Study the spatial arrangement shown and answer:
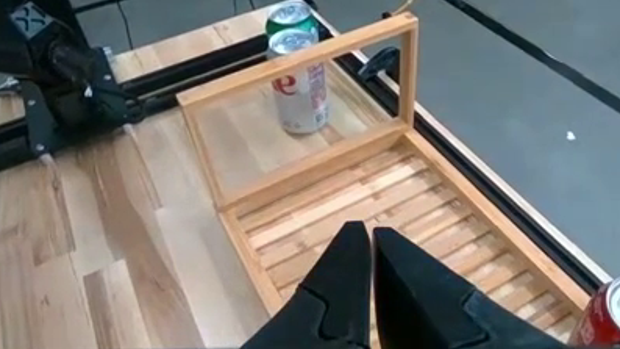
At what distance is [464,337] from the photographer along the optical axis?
2.40 inches

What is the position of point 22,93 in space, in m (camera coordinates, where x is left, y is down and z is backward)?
(0.412, -0.117, -0.738)

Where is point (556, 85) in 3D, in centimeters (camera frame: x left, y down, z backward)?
(-98.4, -35.5, -195.6)

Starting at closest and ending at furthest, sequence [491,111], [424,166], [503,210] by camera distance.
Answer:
[503,210]
[424,166]
[491,111]

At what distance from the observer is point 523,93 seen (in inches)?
76.39

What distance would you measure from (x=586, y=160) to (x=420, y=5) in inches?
47.01

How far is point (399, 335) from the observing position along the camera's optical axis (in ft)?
0.262

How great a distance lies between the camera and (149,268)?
537mm

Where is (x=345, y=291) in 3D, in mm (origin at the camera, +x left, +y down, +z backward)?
(-5, 17, -73)

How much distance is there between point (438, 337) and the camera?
0.062 m

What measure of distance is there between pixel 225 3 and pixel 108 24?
0.599 meters

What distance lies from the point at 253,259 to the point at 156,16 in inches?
93.33

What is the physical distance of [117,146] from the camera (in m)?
0.678

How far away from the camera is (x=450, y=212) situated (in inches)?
21.32

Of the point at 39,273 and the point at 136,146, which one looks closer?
the point at 39,273

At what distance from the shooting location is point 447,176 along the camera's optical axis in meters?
0.559

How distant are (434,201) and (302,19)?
0.271m

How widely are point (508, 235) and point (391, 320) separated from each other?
454 mm

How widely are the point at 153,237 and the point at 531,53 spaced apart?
1999 mm

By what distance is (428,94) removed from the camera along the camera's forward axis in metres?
1.994

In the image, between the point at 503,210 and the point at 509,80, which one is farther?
the point at 509,80

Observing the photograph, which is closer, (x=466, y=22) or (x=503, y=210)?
(x=503, y=210)

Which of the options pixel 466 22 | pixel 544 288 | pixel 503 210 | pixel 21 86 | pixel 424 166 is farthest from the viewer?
pixel 466 22
